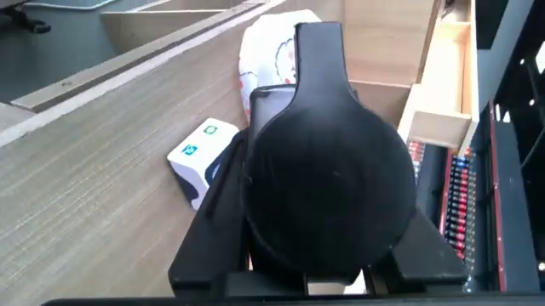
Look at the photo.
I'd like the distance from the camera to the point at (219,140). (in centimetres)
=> About 37.2 cm
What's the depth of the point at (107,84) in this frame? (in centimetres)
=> About 27.7 cm
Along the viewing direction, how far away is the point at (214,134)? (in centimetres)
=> About 38.0 cm
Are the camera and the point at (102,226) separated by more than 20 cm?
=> Yes
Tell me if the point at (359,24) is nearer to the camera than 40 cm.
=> No
